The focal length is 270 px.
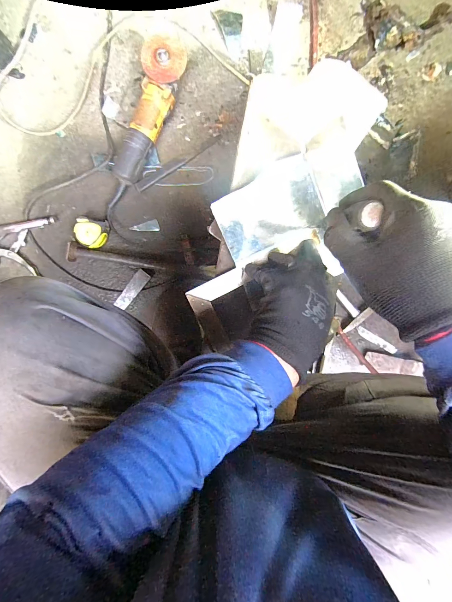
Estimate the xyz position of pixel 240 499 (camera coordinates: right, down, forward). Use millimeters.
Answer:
(11, 162, 221)

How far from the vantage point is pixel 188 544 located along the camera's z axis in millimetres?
199

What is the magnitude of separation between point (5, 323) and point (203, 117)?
2.030 ft

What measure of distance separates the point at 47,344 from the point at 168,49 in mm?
602

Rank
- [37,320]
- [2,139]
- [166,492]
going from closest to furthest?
[166,492] → [37,320] → [2,139]

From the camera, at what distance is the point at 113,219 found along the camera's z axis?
2.093 feet

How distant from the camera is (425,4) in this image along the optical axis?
64.7 cm

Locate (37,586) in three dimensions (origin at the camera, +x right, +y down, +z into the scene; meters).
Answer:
(-0.103, 0.156, 0.149)

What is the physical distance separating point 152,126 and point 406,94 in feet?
2.011

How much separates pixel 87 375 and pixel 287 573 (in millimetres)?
228

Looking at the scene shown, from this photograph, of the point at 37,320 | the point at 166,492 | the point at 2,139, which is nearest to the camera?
the point at 166,492

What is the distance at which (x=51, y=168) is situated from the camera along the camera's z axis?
63.2 cm

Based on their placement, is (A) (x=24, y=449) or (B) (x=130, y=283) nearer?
(A) (x=24, y=449)

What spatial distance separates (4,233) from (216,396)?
677 millimetres

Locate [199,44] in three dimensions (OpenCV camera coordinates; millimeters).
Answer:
(-61, -584, 617)

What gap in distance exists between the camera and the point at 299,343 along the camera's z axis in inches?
11.58

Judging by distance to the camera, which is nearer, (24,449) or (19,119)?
(24,449)

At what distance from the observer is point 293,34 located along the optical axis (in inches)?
24.52

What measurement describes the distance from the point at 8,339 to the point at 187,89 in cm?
66.3

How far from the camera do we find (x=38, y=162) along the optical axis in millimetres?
629

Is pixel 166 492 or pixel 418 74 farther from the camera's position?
pixel 418 74

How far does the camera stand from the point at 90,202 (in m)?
0.647

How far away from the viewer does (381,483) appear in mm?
324
